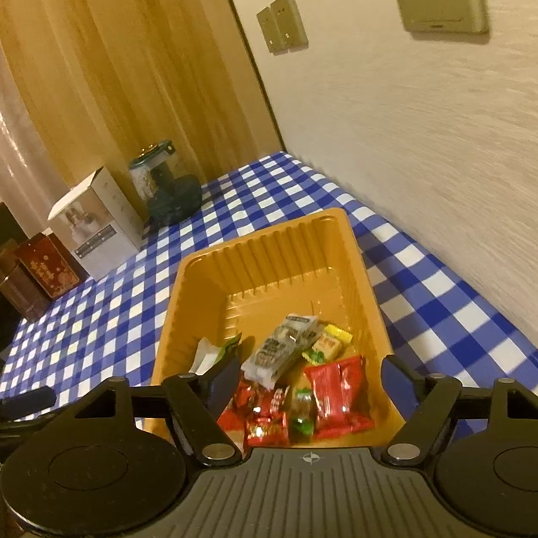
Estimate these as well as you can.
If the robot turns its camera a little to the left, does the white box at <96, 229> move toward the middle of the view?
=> yes
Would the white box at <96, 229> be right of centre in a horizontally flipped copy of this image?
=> yes
